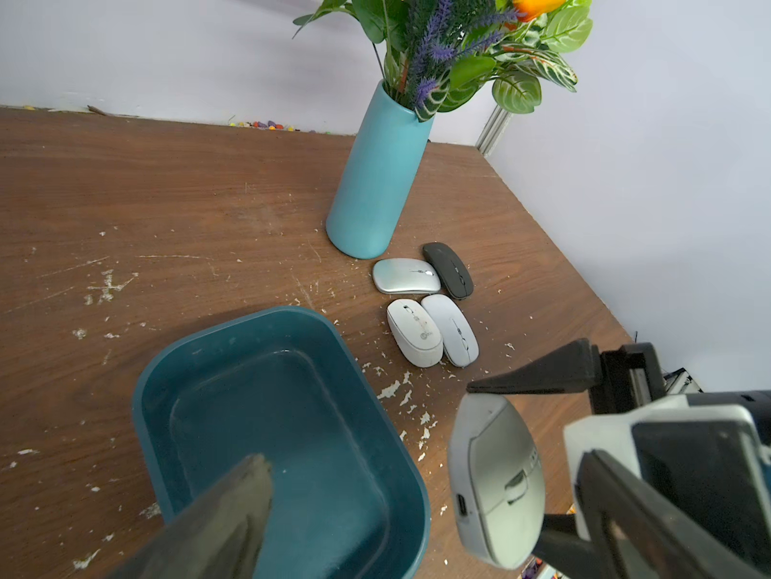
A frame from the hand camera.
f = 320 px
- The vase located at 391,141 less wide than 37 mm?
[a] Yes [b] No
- b
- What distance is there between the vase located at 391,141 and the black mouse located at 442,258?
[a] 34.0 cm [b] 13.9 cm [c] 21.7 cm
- c
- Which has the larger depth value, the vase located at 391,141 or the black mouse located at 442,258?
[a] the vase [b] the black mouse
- b
